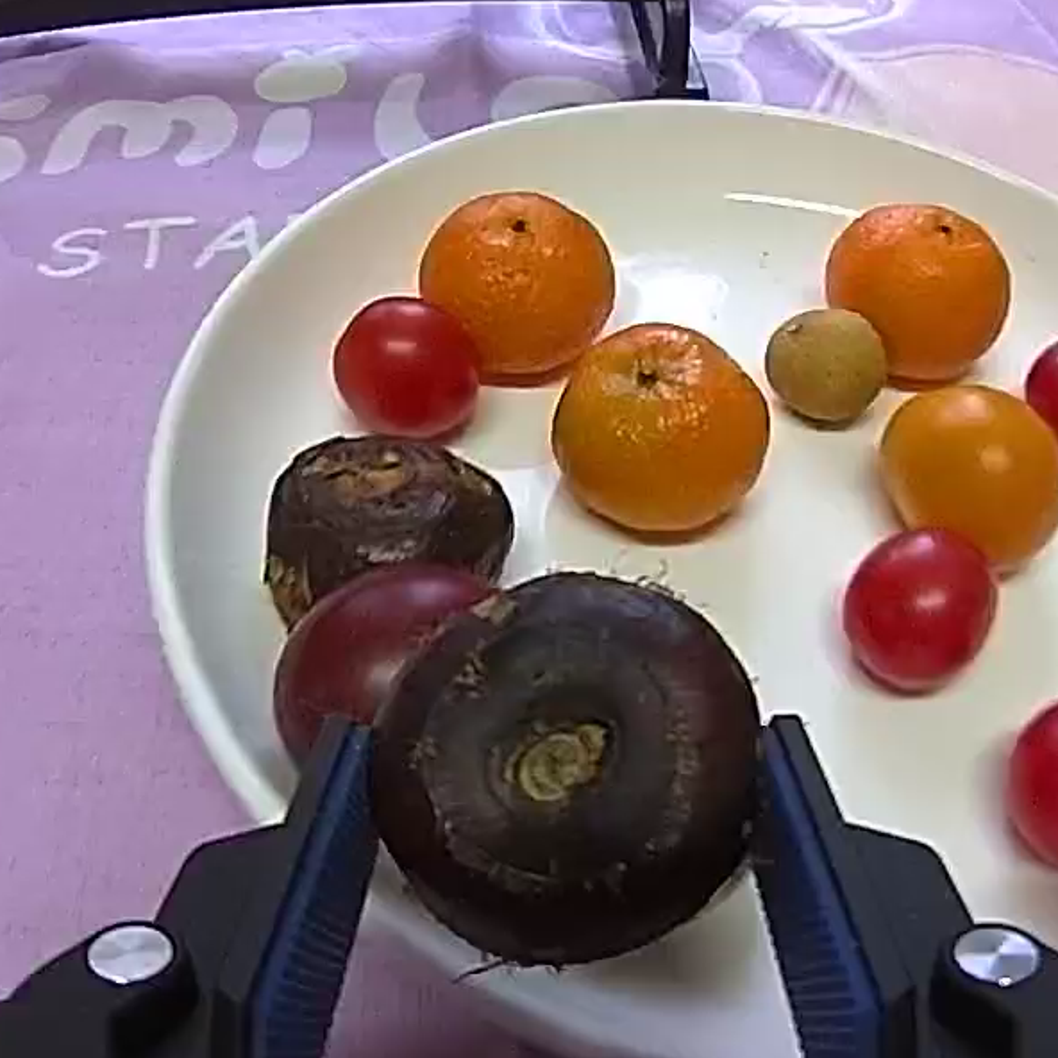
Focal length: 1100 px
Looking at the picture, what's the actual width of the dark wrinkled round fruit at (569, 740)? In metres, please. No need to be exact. ~0.04 m
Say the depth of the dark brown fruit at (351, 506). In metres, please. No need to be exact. ~0.19 m
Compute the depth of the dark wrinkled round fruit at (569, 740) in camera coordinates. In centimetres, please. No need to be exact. ~11 cm
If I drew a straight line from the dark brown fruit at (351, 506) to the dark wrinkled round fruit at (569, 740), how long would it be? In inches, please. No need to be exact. ~4 in
